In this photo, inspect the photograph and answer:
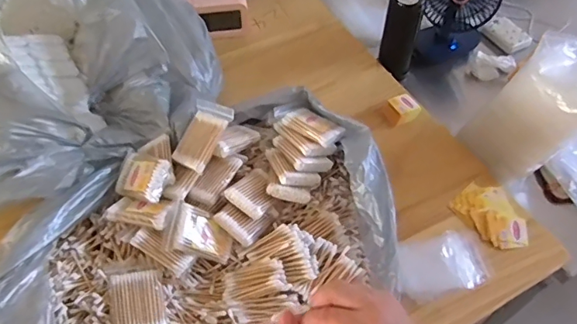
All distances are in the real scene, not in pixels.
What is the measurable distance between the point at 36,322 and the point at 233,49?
65.8 cm

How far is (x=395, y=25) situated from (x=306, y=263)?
1.759 ft

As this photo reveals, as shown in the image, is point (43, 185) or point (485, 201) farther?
point (485, 201)

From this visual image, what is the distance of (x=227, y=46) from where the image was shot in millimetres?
1006

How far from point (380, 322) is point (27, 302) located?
0.372 metres

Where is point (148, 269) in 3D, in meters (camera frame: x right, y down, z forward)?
(-0.172, 0.132, 0.602)

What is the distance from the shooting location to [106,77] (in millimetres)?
723

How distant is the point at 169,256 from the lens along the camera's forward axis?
57.5 centimetres

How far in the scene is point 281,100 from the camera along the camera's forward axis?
69.3 cm

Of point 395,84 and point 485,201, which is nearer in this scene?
point 485,201

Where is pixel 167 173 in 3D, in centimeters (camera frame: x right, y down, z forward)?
(-15.1, 1.4, 61.2)

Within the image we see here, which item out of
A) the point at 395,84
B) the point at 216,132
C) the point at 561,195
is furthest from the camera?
the point at 395,84

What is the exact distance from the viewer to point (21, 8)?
0.770 meters

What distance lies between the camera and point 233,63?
1.020 metres

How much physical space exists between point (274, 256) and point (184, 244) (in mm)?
109

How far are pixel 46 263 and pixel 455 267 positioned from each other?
0.508 metres

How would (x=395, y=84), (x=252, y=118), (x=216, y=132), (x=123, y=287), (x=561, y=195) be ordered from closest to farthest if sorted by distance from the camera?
1. (x=123, y=287)
2. (x=216, y=132)
3. (x=252, y=118)
4. (x=561, y=195)
5. (x=395, y=84)

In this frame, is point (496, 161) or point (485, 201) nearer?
point (485, 201)

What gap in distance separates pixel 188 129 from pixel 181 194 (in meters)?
0.090

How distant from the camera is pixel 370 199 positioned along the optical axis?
60.1 centimetres

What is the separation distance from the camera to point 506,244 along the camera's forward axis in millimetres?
715

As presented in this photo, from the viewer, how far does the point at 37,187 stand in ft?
1.856

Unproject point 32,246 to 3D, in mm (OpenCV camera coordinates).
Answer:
(-287, 94, 547)
